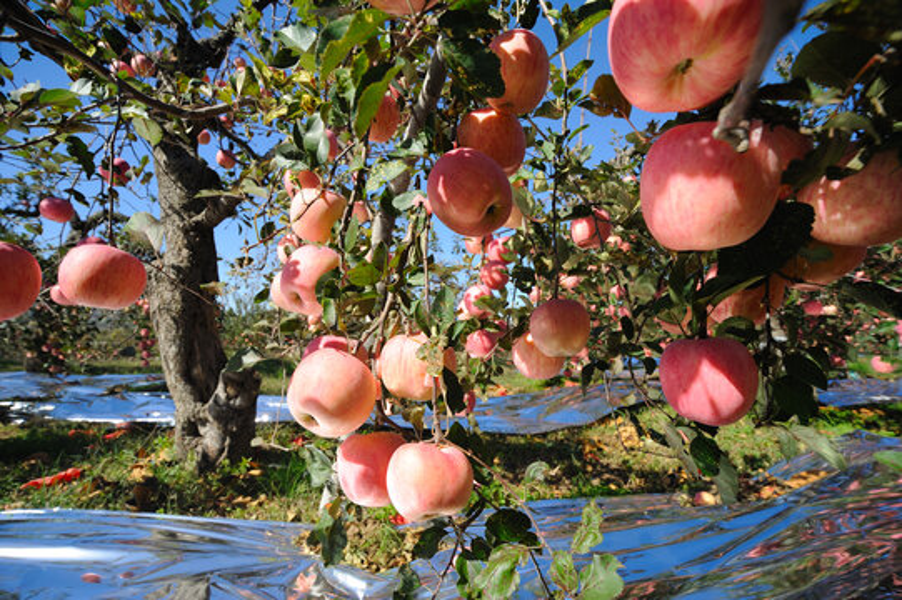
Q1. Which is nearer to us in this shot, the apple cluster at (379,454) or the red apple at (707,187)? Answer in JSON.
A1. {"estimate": "red apple"}

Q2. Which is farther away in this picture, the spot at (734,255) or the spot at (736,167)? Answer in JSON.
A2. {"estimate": "spot at (734,255)"}

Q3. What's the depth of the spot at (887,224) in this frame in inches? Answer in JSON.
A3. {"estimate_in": 12.1}

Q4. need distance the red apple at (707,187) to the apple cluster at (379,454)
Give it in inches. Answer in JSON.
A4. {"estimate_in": 13.5}

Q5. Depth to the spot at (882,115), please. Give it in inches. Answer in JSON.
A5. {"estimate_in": 10.7}

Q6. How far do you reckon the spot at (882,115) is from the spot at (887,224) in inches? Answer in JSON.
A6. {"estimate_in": 2.8}

